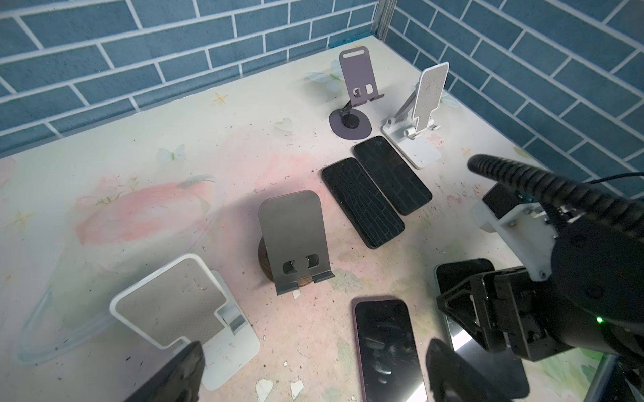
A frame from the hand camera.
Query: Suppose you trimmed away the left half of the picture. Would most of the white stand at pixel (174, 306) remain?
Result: no
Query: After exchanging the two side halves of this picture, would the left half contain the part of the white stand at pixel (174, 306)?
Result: no
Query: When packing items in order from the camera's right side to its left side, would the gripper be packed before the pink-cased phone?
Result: no
